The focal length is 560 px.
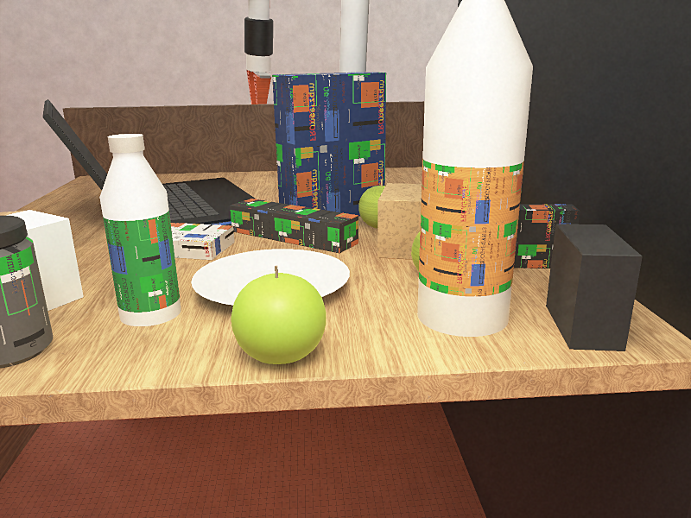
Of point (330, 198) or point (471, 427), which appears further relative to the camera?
point (471, 427)

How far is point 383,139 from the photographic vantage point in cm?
88.3

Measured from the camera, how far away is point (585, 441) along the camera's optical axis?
0.704m

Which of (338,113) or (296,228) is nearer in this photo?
(296,228)

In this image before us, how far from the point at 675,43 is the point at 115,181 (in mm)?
519

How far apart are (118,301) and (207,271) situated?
11.5 centimetres

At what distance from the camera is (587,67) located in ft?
2.177

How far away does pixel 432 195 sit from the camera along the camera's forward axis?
489 millimetres

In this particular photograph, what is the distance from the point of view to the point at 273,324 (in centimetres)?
43.1

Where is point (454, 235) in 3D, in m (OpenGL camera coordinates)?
(0.094, 0.020, -0.483)

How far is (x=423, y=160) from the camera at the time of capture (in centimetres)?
49.7

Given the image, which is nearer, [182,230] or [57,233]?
[57,233]

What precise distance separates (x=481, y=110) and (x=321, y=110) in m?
0.405

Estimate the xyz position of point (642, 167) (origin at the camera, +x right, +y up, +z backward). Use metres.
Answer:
(0.298, 0.093, -0.563)

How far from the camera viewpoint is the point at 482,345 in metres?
0.495

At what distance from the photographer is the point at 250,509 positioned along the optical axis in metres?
1.157

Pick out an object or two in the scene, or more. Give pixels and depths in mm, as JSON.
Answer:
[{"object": "bottle", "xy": [139, 236], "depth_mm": 510}, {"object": "plate", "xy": [258, 263], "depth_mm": 672}, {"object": "box", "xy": [295, 224], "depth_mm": 757}]

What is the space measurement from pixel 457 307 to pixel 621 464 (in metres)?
0.300
